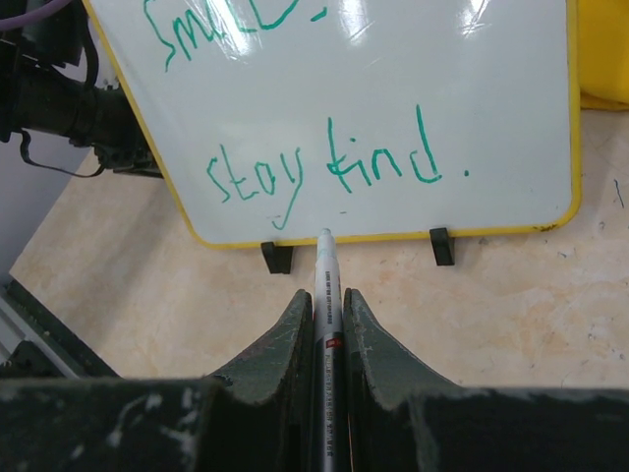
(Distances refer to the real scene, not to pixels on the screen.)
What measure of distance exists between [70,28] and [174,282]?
264mm

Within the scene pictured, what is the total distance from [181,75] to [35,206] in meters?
0.524

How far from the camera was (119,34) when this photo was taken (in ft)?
1.172

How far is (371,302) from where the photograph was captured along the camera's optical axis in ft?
1.186

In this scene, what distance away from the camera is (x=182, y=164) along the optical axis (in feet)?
1.308

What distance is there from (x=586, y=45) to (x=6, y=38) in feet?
1.528

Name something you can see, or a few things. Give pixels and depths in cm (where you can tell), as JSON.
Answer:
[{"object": "whiteboard", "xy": [496, 88], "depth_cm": 26.0}, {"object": "slim white marker pen", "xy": [326, 264]}]

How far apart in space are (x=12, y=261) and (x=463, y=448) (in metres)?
0.863

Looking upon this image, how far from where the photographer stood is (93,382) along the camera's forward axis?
0.113 feet

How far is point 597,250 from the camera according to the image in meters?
0.291

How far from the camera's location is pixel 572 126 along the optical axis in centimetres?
25.2

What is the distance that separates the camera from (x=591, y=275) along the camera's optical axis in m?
0.287

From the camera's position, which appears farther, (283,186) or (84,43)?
(84,43)

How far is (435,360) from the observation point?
0.316m

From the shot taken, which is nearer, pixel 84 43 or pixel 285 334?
pixel 285 334

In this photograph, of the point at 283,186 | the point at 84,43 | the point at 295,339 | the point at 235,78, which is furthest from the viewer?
the point at 84,43

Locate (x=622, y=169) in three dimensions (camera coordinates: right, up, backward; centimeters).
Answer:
(23.4, 5.0, -30.4)

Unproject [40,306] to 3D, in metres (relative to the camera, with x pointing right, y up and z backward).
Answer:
(-0.382, -0.099, -0.617)
